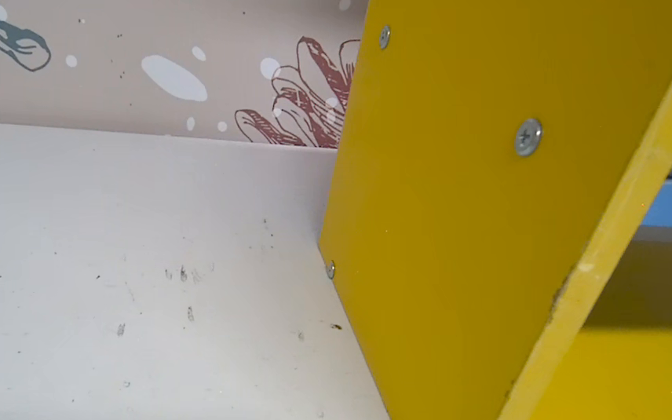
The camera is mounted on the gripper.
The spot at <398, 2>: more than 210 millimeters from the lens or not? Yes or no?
yes
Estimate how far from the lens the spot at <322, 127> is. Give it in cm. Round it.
55 centimeters
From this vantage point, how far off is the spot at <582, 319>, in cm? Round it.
17 centimeters
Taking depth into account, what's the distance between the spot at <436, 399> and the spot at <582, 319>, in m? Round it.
0.07 meters
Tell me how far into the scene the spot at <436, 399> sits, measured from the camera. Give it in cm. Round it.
22 centimeters
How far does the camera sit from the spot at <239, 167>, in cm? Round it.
47 centimeters
